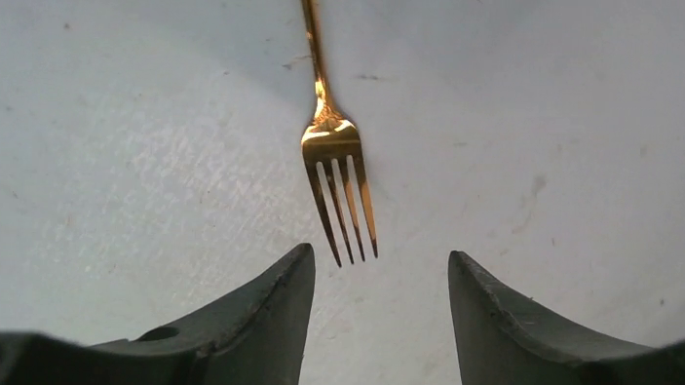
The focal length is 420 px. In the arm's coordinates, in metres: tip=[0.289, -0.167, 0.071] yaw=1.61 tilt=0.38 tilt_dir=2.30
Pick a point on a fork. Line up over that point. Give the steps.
Fork: pixel (332, 134)
Going straight down, the gripper lands at: (341, 172)
Gap right in the image ≈ -0.002 m
Gap up in the image ≈ 0.020 m
Image right, in the arm's axes = (cos(yaw), sin(yaw)) = (cos(1.61), sin(1.61)) = (-0.039, 0.999)
Image up, in the arm's axes = (-sin(yaw), cos(yaw)) = (-0.999, -0.039)
Move = gap right × image right + gap up × image up = -0.002 × (-0.039, 0.999) + 0.020 × (-0.999, -0.039) = (-0.020, -0.003) m
New position = tip + move = (0.289, -0.167) + (-0.020, -0.003) = (0.269, -0.170) m
Distance to move = √((-0.020)² + (-0.003)²) = 0.02022 m
Lined up before moving (within 0.02 m)? 0.02022 ≥ 0.02, so no
